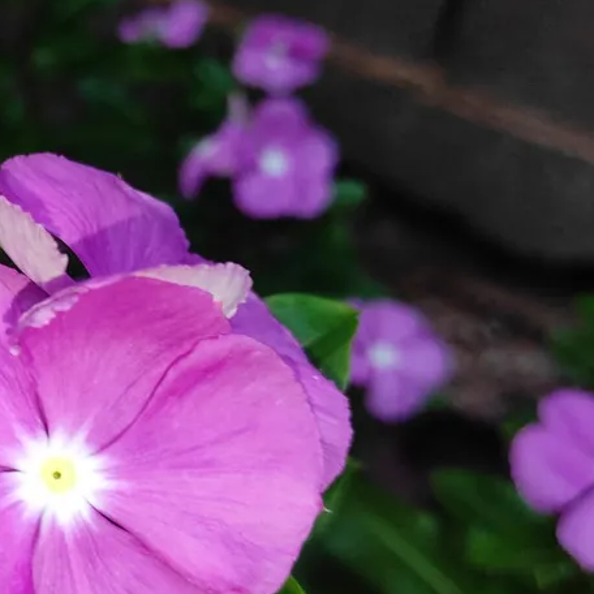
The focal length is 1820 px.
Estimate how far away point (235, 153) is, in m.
0.54
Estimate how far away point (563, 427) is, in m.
0.43
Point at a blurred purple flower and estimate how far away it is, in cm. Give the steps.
Position in the image: (284, 163)
Endpoints: (282, 218), (288, 98)
Apparent span = sqrt((288 - 282)^2 + (218 - 98)^2) = 120 px
Physical span ≈ 3.6 cm
Distance = focal length * physical span / apparent span = 1820 * 3.6 / 120 = 54.6 cm
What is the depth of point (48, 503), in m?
0.30
